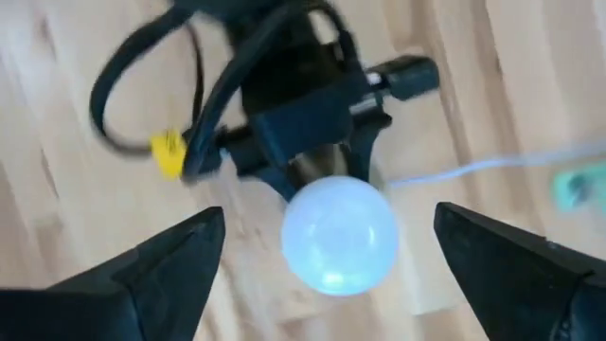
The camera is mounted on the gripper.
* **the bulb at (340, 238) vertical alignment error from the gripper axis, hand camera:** Down: 3.6 cm
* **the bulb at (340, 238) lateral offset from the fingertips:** Right: 1.0 cm
